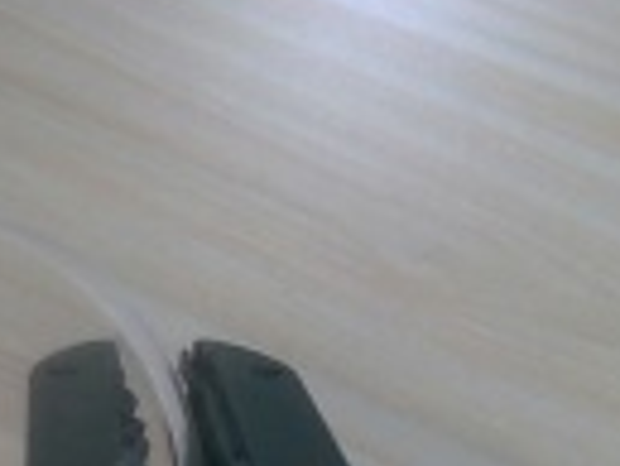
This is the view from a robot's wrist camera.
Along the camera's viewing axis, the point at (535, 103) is 27 centimetres out.
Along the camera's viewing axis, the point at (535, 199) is 25 centimetres out.
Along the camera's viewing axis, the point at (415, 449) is 21 centimetres out.
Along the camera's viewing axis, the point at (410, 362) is 22 centimetres out.
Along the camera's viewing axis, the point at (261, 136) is 24 centimetres out.
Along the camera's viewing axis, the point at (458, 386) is 22 centimetres out.
